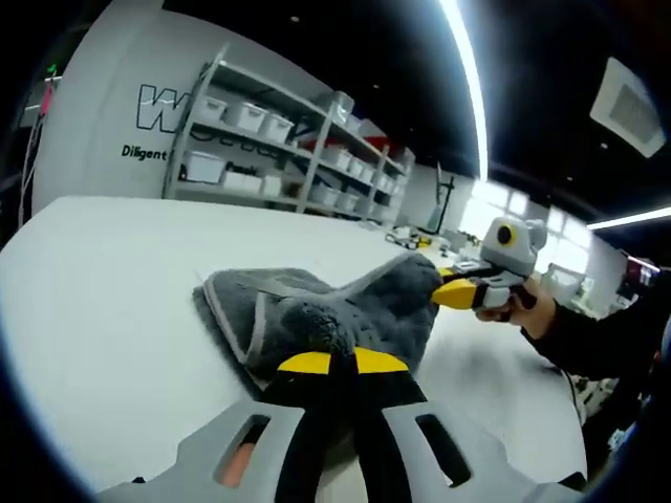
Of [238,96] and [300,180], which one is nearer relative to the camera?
[238,96]

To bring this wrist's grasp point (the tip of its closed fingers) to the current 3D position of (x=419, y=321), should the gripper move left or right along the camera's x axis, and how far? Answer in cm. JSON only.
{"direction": "right", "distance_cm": 7.7}

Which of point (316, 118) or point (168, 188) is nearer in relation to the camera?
point (168, 188)

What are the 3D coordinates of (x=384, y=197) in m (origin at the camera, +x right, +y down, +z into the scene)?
(0.973, -1.167, 4.704)

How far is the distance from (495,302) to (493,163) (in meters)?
5.675

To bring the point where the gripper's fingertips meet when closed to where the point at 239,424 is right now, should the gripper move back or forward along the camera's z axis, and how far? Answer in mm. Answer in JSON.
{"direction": "back", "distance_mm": 77}

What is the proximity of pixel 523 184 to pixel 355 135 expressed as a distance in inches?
186.21

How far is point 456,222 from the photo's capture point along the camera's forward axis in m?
5.185

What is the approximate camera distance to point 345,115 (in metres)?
2.571

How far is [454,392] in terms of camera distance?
186mm

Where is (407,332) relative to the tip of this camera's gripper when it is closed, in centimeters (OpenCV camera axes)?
(6.2, 2.1, 5.6)

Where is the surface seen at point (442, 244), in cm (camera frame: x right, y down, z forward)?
(73.8, -4.5, 147.3)

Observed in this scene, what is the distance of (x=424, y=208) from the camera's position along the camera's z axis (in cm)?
544.8

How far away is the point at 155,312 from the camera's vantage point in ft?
0.535

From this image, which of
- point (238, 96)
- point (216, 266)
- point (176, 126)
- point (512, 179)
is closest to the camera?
point (216, 266)

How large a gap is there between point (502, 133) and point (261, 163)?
3.991m

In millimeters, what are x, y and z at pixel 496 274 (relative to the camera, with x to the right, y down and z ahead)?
(202, 30, 235)

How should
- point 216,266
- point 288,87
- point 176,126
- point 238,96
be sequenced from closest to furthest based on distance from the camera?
point 216,266 < point 176,126 < point 238,96 < point 288,87

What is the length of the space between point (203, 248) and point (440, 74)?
310.5cm

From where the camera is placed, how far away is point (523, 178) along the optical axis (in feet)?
12.674

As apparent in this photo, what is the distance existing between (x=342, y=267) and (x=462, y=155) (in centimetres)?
529.5

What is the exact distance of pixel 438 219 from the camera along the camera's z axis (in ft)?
6.860

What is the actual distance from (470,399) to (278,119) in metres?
2.362

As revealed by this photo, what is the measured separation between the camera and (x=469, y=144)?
3582 millimetres

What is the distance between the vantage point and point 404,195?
17.630 feet

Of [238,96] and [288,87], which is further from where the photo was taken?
[288,87]

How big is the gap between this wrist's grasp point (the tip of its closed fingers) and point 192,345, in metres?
0.136
